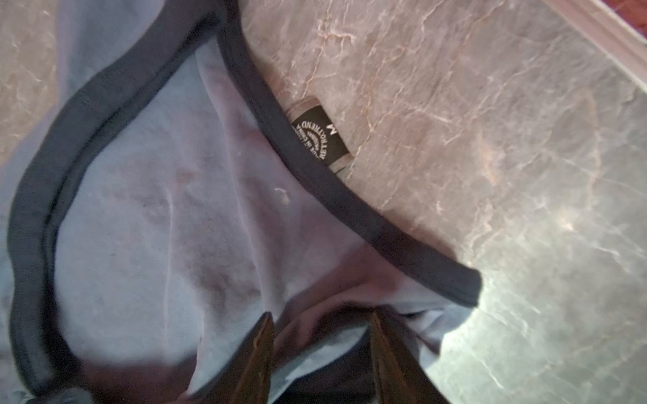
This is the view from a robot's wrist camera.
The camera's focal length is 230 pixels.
distance camera the spot at pixel (x=216, y=196)
Reply in plain English. Maybe 13 cm.
I'm wondering how far the spot at pixel (x=424, y=140) is from the spot at pixel (x=506, y=180). Reply in plain English. Straight line: 4 cm.
How far from the camera would you say the spot at pixel (x=58, y=159) is? Reply in plain English. 14 cm from the camera.
In this image, which is closer: the spot at pixel (x=68, y=133) or the spot at pixel (x=547, y=260)? Reply in plain English. It looks like the spot at pixel (x=547, y=260) is nearer.
The spot at pixel (x=280, y=315) — depth? Reply in plain English. Depth: 12 cm.
